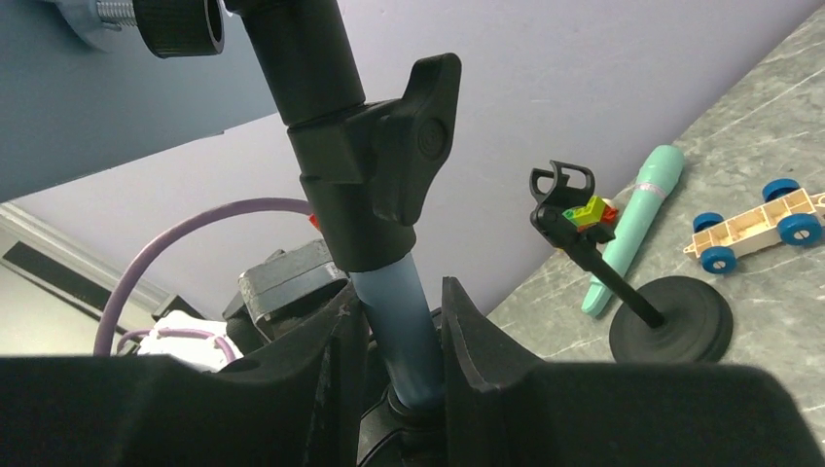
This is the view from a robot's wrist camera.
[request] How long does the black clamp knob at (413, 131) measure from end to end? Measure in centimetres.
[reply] Around 4.3 centimetres.
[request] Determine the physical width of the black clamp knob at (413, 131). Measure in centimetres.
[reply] Around 1.8 centimetres.
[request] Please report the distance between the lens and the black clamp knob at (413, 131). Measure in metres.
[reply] Around 0.097 metres.
